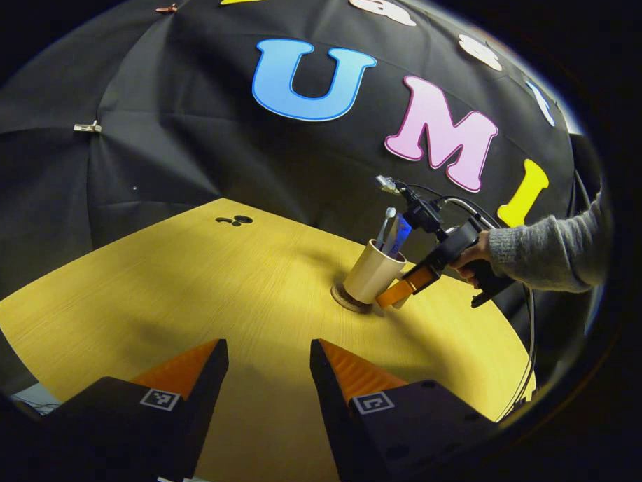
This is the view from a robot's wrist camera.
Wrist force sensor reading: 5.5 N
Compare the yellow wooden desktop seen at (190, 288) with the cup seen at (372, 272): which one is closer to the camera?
Should be the yellow wooden desktop.
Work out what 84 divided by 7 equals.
12
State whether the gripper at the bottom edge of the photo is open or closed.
The gripper is open.
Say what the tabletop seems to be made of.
The tabletop seems to be made of wood.
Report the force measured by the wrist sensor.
5.5 N
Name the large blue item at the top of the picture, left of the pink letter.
A letter U
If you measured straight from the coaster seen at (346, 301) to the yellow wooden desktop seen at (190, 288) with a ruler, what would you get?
Approximately 10.6 in.
